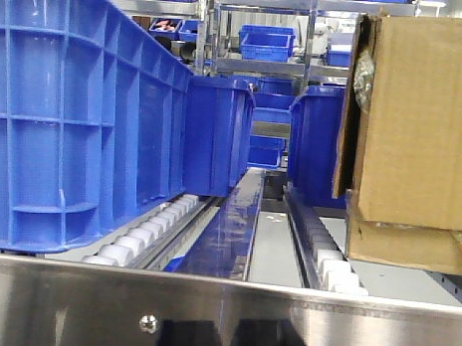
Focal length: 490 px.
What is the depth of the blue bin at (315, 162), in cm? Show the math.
Physical span ≈ 17.6 cm
Edge pixels: (315, 86), (316, 205)
Apparent span = √((316 − 315)² + (205 − 86)²) = 119 px
Distance from the camera = focal length × physical span ÷ apparent span = 490 × 17.6 ÷ 119 = 72.5 cm
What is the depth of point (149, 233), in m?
0.461
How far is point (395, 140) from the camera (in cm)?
38.9
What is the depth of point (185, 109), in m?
0.690
